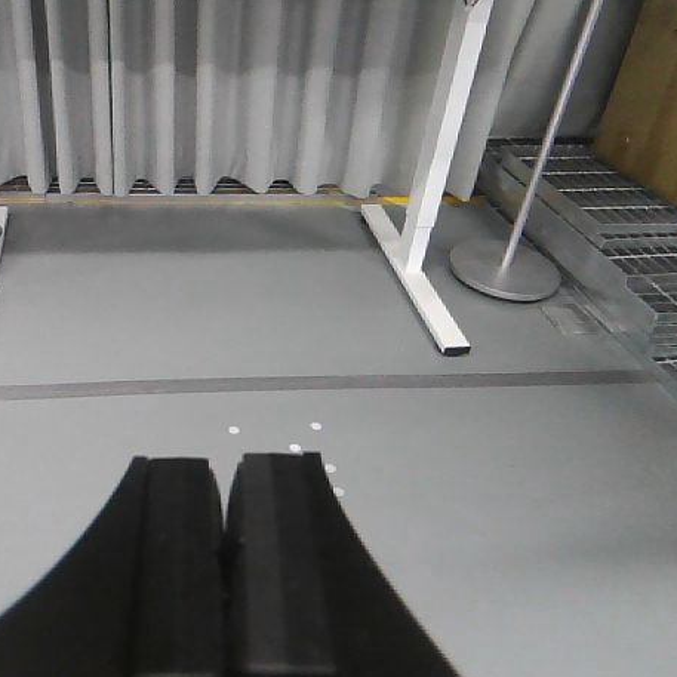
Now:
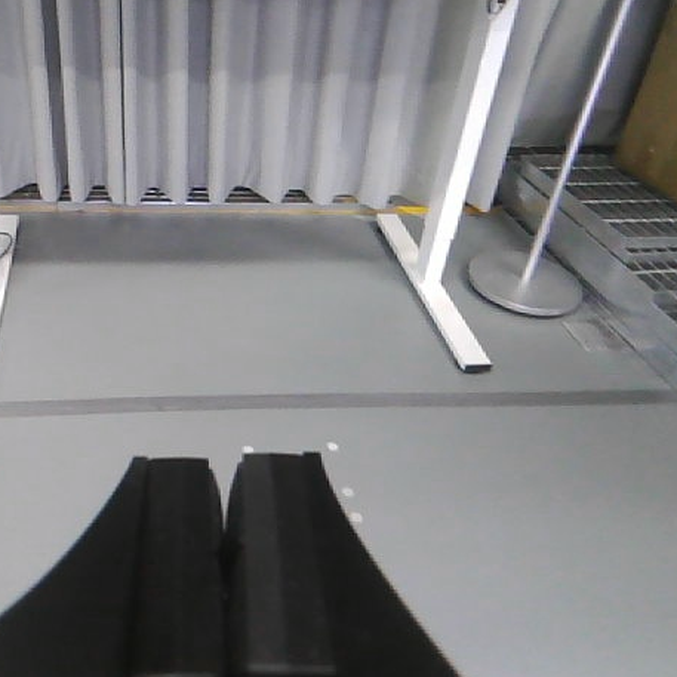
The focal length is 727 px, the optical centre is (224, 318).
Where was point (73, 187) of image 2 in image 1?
[62, 179]
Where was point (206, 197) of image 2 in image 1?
[193, 189]
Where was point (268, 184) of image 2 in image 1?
[254, 175]
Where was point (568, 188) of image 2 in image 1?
[546, 178]
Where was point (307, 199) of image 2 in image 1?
[292, 189]
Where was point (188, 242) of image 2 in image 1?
[176, 232]
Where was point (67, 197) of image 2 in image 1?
[56, 189]
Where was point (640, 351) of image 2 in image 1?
[615, 334]
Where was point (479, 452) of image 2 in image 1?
[458, 431]
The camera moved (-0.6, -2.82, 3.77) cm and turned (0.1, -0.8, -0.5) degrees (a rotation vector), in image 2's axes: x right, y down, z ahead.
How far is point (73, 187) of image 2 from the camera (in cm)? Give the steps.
Match in image 1: (62, 179)
Lens distortion: small
With the camera's turn undone = (62, 179) rotated by (-0.1, 0.8, 0.5) degrees = (74, 179)
Parallax in y = 179 - 187 = -8 px, too small to triangulate
Estimated depth ~ 200.1 cm
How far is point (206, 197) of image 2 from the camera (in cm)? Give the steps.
Match in image 1: (193, 189)
Lens distortion: small
With the camera's turn undone = (193, 189) rotated by (-0.1, 0.8, 0.5) degrees = (204, 190)
Parallax in y = 190 - 197 = -7 px, too small to triangulate
Estimated depth ~ 210.7 cm
